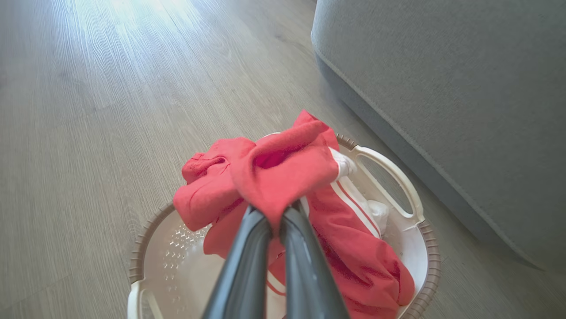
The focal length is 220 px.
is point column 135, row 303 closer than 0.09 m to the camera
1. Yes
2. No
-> 2
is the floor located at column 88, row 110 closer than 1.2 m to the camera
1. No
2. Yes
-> 2
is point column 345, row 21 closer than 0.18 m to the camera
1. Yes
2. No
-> 2
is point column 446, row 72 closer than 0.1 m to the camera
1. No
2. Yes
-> 1
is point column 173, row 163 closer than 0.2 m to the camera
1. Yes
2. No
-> 2
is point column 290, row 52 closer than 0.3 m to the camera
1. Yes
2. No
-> 2
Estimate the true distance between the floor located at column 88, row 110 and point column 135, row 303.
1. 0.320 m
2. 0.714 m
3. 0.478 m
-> 3
